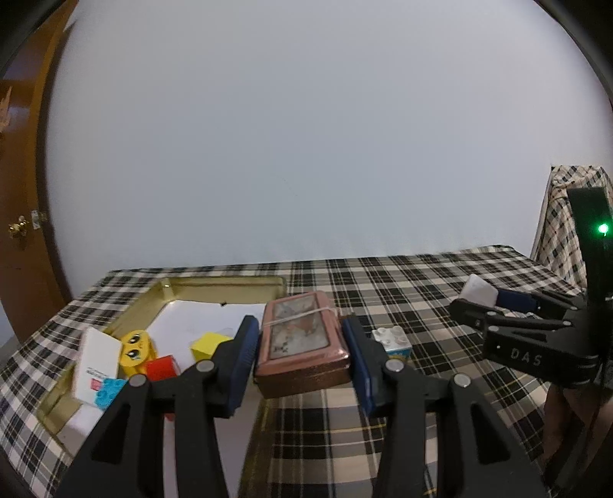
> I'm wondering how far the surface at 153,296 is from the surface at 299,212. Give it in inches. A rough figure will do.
Roughly 12 in.
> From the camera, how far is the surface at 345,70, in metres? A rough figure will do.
The depth is 0.34 m.
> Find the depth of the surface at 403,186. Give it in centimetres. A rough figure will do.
Its depth is about 43 cm.
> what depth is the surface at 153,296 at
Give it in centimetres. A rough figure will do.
Close to 28 cm.
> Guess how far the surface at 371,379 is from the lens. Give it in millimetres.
71 mm.
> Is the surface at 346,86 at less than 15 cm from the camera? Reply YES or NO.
NO
